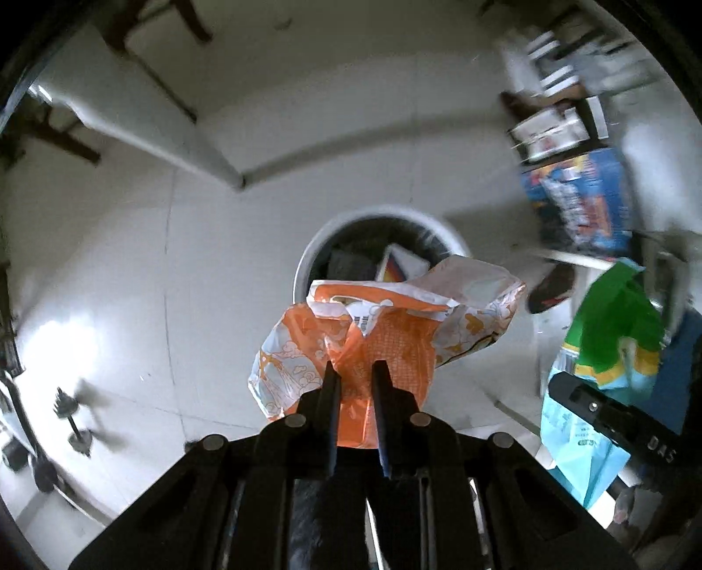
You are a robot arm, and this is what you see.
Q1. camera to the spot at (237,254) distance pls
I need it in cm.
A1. 54.3

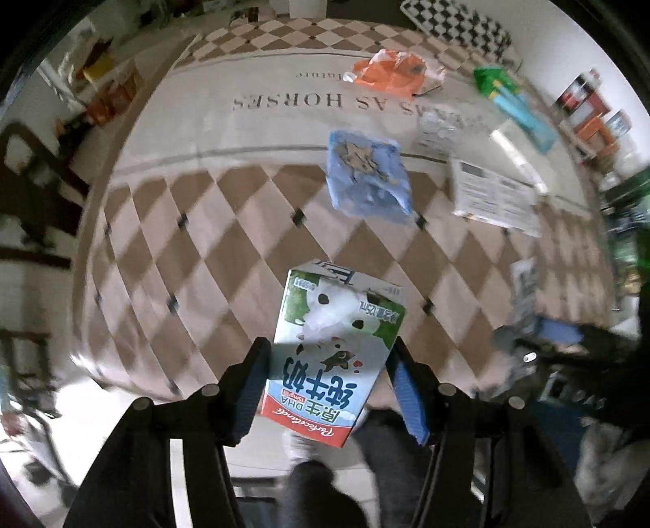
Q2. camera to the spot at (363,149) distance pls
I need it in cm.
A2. 22.5

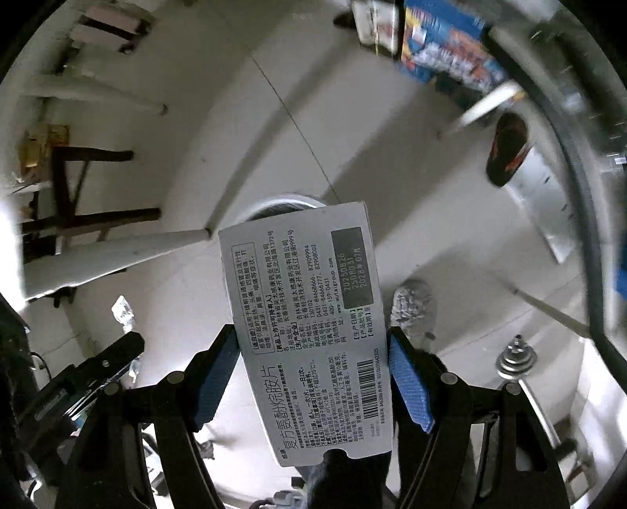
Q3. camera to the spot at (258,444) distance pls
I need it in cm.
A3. 89.5

